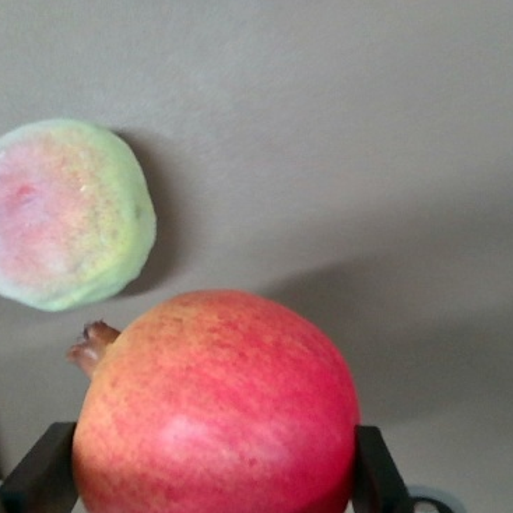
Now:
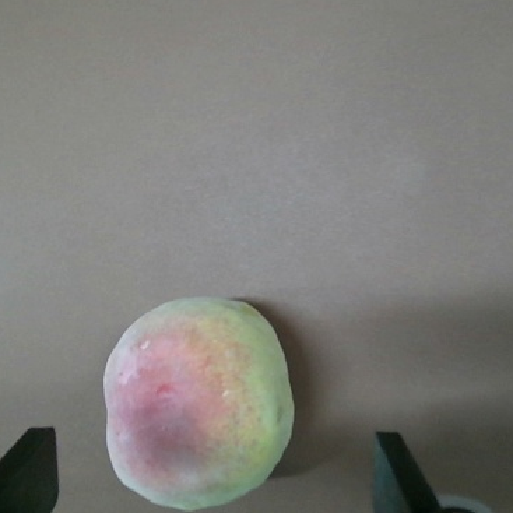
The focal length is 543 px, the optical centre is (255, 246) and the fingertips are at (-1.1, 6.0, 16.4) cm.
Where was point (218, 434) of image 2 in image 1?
[79, 224]
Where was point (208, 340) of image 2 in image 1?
[63, 144]
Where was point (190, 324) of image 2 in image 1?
[45, 133]
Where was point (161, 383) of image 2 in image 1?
[21, 185]
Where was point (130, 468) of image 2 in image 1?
[1, 269]
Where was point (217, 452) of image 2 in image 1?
[80, 240]
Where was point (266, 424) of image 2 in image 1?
[125, 217]
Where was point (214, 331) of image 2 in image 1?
[68, 138]
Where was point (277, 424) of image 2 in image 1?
[136, 220]
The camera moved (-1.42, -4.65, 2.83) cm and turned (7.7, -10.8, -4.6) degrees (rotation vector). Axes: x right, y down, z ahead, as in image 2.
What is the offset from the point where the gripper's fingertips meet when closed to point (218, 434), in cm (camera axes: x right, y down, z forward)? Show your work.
In image 1: (79, 224)
Lens distortion: small
Without the rotation = (79, 224) rotated by (-7.7, 10.8, 4.6) degrees = (186, 287)
Shift in y = 287 - 434 = -147 px
Pixels from centre = 287 - 246 = 41 px
Depth = (focal length * move down - pixels from centre * move ahead) / shift = (543 * (-4.65) - 41 * 2.83) / (-147) = (-2524.95 - 116.03) / (-147) = -2640.98 / (-147) = 18.0 cm
Right of the camera = (x - centre x) * depth / focal length = (218 - 255) * 18.0 / 543 = -1.2 cm
Down from the camera = (y - centre y) * depth / focal length = (434 - 246) * 18.0 / 543 = 6.2 cm
From the fingertips = (right, down, depth) - fingertips = (-1.2, 6.2, 18.0) - (-1.1, 6.0, 16.4) = (-0.1, 0.2, 1.6) cm
Would the fingertips close on that exact spot? no
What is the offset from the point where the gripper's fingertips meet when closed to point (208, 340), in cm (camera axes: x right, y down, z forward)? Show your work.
In image 1: (63, 144)
Lens distortion: small
Without the rotation = (63, 144) rotated by (-7.7, 10.8, 4.6) degrees = (180, 211)
Shift in y = 211 - 340 = -129 px
Pixels from centre = 211 - 246 = -35 px
Depth = (focal length * move down - pixels from centre * move ahead) / shift = (543 * (-4.65) - (-35) * 2.83) / (-129) = (-2524.95 - (-99.05)) / (-129) = -2425.9 / (-129) = 18.8 cm
Right of the camera = (x - centre x) * depth / focal length = (208 - 255) * 18.8 / 543 = -1.6 cm
Down from the camera = (y - centre y) * depth / focal length = (340 - 246) * 18.8 / 543 = 3.3 cm
From the fingertips = (right, down, depth) - fingertips = (-1.6, 3.3, 18.8) - (-1.1, 6.0, 16.4) = (-0.5, -2.7, 2.4) cm
Would the fingertips close on that exact spot? no
